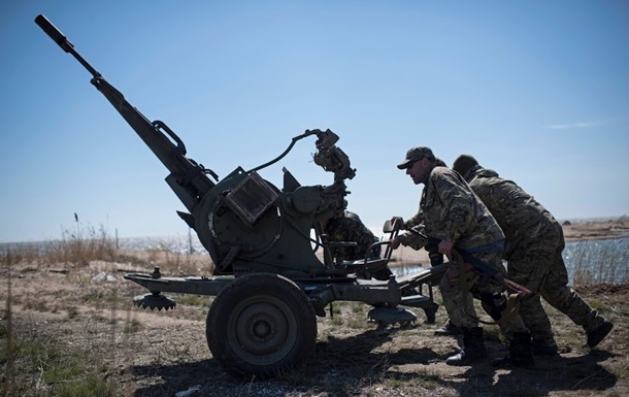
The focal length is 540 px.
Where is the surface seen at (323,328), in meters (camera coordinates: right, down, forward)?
(0.12, 1.84, 7.65)

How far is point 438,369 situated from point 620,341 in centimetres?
244

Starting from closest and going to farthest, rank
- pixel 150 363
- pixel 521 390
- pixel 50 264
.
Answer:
pixel 521 390 < pixel 150 363 < pixel 50 264

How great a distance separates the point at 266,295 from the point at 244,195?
1.19 metres

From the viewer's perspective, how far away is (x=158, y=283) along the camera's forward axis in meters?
5.80

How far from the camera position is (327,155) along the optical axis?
626cm

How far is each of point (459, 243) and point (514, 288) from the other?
669 millimetres

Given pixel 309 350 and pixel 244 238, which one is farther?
pixel 244 238

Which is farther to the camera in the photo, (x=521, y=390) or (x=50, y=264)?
(x=50, y=264)

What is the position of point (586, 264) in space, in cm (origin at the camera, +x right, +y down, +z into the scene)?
(578, 140, 1147)

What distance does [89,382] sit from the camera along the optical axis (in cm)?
458

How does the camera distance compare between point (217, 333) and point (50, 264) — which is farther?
point (50, 264)

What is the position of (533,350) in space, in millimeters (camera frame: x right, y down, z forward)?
(2413, 1669, 5934)

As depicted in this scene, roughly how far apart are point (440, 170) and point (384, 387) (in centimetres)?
218

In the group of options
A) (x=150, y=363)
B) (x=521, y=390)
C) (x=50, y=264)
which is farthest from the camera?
(x=50, y=264)

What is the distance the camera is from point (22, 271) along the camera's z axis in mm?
13227

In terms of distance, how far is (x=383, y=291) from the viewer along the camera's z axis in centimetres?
551

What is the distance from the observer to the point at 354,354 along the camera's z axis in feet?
20.0

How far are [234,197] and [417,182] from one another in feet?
6.45

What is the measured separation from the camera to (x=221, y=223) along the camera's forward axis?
5.92 metres

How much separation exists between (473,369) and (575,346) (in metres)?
1.59

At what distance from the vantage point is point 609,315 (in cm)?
750

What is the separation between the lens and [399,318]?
5543 mm
